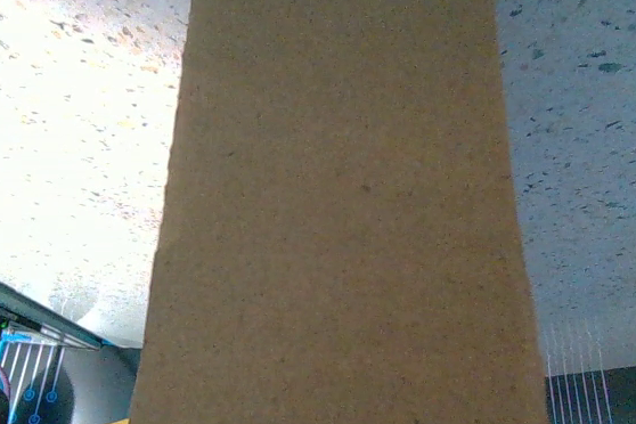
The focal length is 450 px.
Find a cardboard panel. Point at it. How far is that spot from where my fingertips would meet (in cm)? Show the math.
Where the fingertips would meet: at (319, 423), depth ≈ 9.3 cm
Cardboard panel: at (336, 272), depth ≈ 5.8 cm
Forward = object depth - fingertip depth = 5.8 - 9.3 = -3.5 cm
Right of the fingertips ≈ 0.2 cm
Down from the fingertips ≈ -3.3 cm
Distance = sqrt(forward^2 + right^2 + down^2) = sqrt((-3.5)^2 + 0.2^2 + (-3.3)^2) = 4.8 cm
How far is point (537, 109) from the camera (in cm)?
13.0
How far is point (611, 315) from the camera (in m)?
0.339
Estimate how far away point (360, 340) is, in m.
0.055
